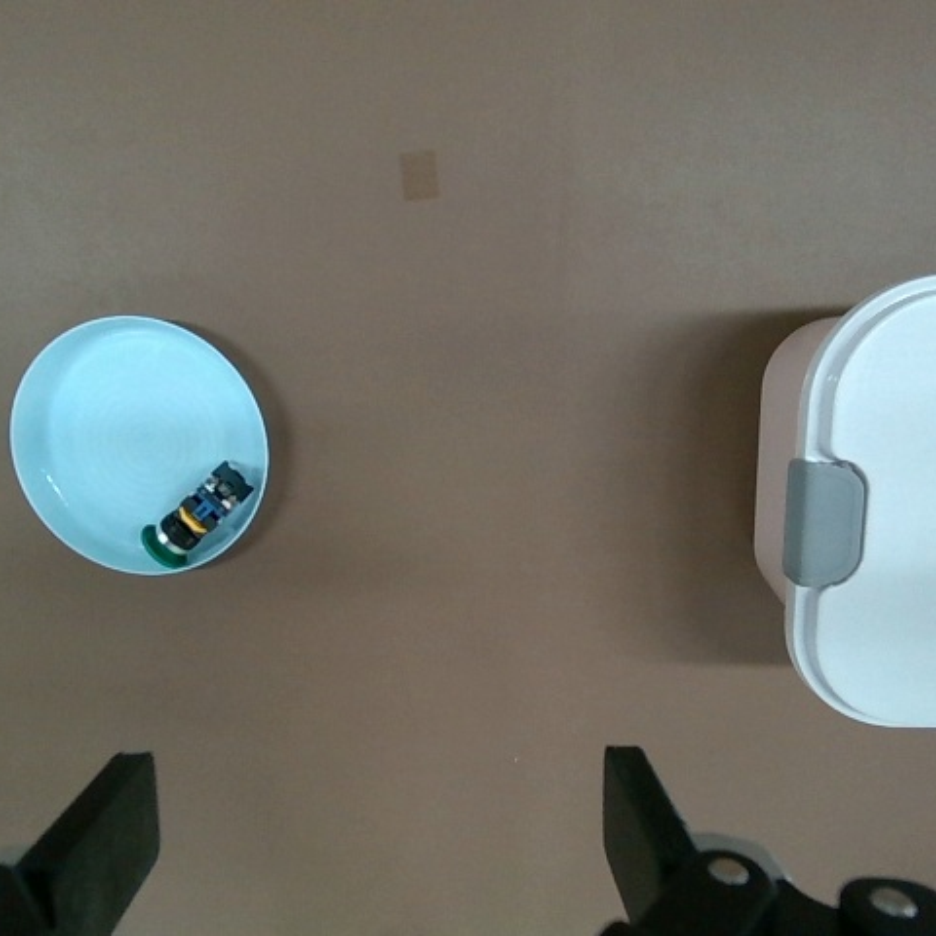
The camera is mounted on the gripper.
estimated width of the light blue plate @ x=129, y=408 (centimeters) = 18.5
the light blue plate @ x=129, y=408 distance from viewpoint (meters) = 0.540
